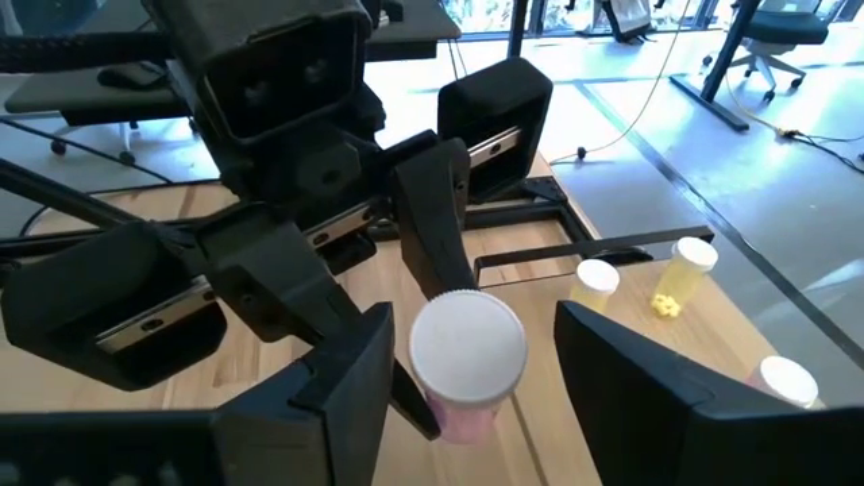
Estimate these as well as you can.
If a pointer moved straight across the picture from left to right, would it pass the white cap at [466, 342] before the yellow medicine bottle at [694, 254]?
Yes
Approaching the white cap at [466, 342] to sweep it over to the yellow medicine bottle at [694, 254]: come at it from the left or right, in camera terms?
Left
